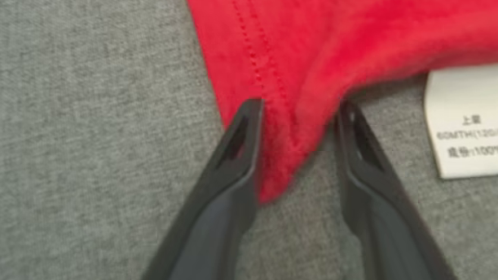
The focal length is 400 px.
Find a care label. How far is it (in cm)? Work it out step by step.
Position in the image: (481, 147)
Edges: (468, 67), (485, 176)
Span in the image = √((485 − 468)² + (176 − 67)²) = 110 px
Real span ≈ 3.0 cm
Depth = focal length × real span ÷ span in the image = 400 × 3.0 ÷ 110 = 10.9 cm
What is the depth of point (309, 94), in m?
0.10
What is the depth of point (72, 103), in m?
0.10
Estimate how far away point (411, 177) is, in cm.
9.8
